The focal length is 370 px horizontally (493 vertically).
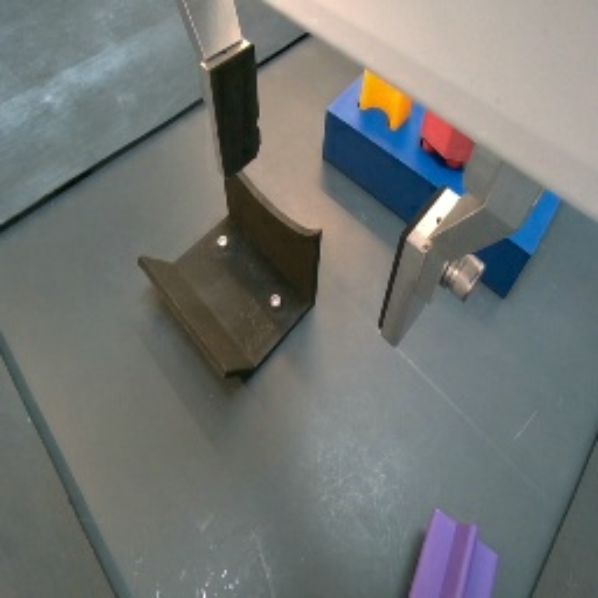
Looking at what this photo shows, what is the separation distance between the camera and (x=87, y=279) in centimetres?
35.3

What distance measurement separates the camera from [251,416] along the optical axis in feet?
0.967

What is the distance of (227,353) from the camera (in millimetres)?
292

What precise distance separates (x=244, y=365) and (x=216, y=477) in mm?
67

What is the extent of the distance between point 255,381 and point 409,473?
133 millimetres

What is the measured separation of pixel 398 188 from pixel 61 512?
356 millimetres

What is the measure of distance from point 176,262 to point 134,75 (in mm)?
206

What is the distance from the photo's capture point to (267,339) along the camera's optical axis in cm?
31.8

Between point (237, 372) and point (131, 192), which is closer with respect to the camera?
point (237, 372)

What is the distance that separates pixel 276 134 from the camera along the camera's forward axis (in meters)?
0.453

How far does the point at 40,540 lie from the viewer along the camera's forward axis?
0.229 meters

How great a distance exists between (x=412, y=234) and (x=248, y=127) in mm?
88

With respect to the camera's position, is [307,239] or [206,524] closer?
[206,524]

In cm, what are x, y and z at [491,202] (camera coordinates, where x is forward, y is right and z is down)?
(9.0, 5.0, -1.8)

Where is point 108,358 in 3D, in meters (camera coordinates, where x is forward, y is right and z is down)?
(0.316, -0.160, 0.039)

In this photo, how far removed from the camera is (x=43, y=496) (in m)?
0.248

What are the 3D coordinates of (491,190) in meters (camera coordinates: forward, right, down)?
(0.090, 0.049, -0.020)

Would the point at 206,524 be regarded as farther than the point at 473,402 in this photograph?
No

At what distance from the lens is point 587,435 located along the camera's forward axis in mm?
290

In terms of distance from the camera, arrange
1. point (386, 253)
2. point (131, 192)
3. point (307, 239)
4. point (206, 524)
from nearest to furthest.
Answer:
point (206, 524), point (307, 239), point (386, 253), point (131, 192)

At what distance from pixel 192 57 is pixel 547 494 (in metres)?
0.508

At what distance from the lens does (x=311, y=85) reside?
0.500 m

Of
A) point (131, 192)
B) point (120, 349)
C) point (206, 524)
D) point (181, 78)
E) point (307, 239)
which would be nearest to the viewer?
point (206, 524)
